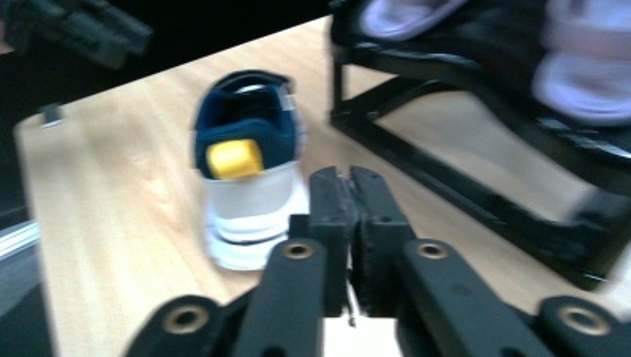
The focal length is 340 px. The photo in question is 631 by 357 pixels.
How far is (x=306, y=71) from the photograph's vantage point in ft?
1.518

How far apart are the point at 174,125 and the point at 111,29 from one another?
11.7 cm

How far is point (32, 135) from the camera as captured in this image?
1.284 feet

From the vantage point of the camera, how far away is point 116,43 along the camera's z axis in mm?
254

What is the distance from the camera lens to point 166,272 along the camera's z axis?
25.0 cm

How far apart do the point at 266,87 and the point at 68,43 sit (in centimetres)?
15.0

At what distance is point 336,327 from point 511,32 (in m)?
0.227

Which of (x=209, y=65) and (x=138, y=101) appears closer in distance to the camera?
(x=138, y=101)

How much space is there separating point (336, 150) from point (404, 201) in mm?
88

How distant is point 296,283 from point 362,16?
281mm

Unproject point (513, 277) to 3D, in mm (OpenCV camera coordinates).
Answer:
(134, 67, 233)

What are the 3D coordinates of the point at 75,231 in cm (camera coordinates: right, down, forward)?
(-20.1, 4.4, 28.3)

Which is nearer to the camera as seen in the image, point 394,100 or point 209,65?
point 394,100

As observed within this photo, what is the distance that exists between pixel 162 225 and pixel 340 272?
0.245 meters

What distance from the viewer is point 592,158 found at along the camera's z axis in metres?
0.170

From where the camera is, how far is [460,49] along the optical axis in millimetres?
231

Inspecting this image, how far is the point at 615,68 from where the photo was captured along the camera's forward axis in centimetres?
17.7

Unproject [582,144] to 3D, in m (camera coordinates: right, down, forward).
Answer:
(0.135, -0.017, 0.173)

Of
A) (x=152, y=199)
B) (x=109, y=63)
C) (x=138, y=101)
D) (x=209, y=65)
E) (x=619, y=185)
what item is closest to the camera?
(x=619, y=185)

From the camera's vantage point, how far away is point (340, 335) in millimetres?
213

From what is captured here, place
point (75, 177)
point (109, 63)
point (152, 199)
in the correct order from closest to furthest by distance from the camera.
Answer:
point (109, 63)
point (152, 199)
point (75, 177)

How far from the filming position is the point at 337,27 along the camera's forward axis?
291 millimetres

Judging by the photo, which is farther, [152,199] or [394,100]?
[394,100]
